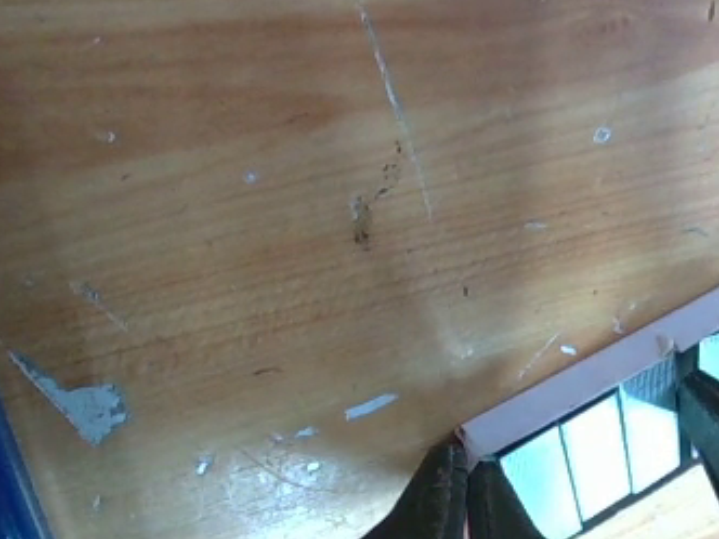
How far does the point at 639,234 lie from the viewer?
0.139 metres

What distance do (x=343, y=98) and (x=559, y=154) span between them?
0.036 meters

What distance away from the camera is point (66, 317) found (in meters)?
0.105

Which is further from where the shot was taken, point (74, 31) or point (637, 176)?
point (637, 176)

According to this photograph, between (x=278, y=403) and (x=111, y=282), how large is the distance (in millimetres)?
32

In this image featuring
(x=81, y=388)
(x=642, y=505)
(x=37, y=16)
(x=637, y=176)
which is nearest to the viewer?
(x=37, y=16)

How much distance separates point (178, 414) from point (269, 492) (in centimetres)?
2.4

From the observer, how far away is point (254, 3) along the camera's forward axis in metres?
0.096

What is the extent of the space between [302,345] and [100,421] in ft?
0.093

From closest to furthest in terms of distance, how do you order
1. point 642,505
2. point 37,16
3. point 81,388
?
point 37,16
point 81,388
point 642,505

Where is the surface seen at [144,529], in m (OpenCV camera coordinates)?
(-0.032, 0.039, 0.126)

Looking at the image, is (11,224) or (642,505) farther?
(642,505)

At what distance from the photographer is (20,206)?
9.6 cm

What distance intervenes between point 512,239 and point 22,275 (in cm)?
6.7

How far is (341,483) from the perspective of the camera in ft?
0.455

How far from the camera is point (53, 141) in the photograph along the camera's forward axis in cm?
9.5

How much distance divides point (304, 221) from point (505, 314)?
4.0 centimetres

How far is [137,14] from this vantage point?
0.300 feet

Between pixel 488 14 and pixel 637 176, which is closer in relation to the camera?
pixel 488 14

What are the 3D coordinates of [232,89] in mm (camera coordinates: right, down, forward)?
(-14, -20, 99)

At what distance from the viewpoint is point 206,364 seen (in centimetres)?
11.6

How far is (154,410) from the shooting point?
11.7 centimetres

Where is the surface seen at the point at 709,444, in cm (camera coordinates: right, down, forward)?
(6.1, 3.1, 14.0)
